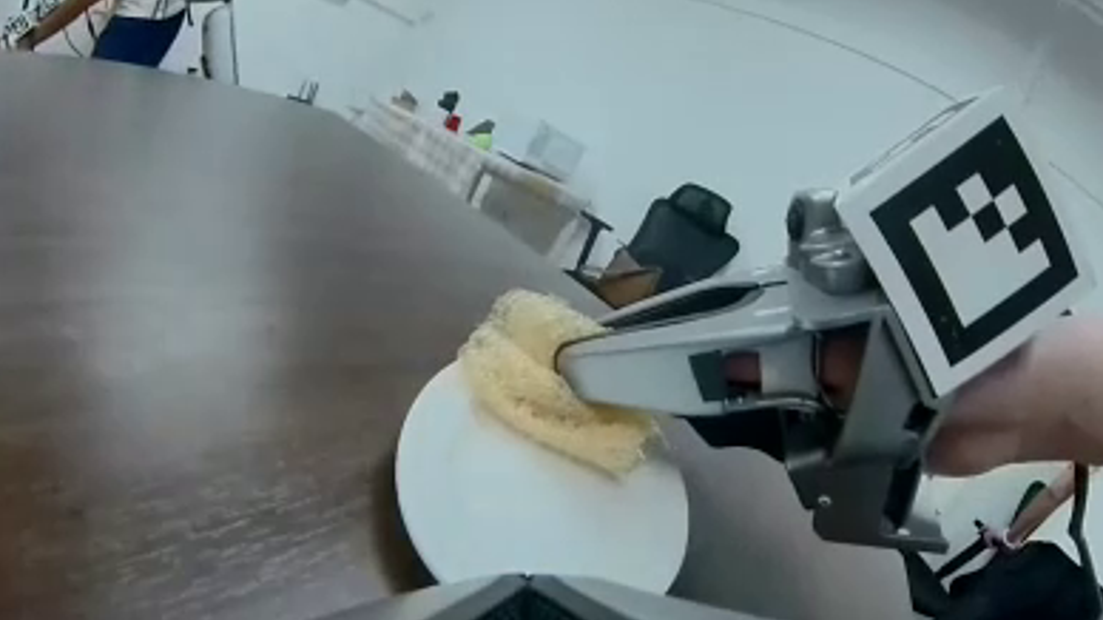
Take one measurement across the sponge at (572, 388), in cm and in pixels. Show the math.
Physical span ≈ 9.5 cm
Endpoints: (477, 327), (654, 440)
Apparent span = √((654 - 477)² + (440 - 327)²) = 210 px
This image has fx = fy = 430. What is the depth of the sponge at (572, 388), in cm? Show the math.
Distance = focal length × physical span / apparent span = 430 × 9.5 / 210 = 19.5 cm
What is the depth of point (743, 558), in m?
0.208
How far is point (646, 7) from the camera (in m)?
2.065
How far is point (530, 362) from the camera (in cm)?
18.9
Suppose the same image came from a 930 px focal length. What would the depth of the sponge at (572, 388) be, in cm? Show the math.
Distance = focal length × physical span / apparent span = 930 × 9.5 / 210 = 42.1 cm
